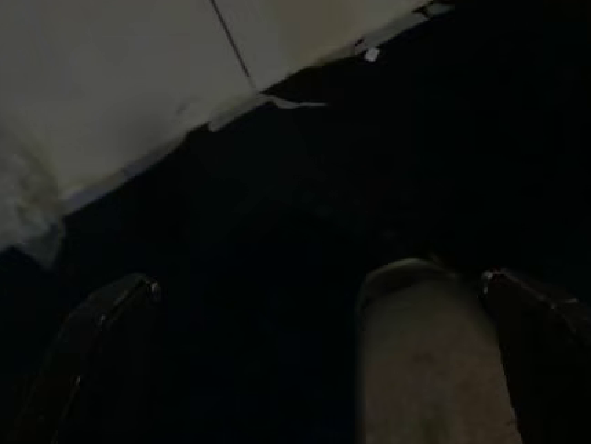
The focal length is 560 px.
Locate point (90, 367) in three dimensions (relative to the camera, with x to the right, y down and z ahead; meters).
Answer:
(-0.027, 0.019, 0.074)

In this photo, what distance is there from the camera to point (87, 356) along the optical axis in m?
0.075

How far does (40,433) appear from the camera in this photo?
65 millimetres

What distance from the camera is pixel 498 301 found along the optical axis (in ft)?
0.343

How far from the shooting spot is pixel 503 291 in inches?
4.03

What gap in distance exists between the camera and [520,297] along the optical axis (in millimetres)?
95

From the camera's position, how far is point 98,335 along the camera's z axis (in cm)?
7.8

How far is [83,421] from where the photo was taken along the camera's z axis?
0.070 meters

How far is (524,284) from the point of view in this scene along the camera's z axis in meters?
0.094

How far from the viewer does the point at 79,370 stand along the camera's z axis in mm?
73
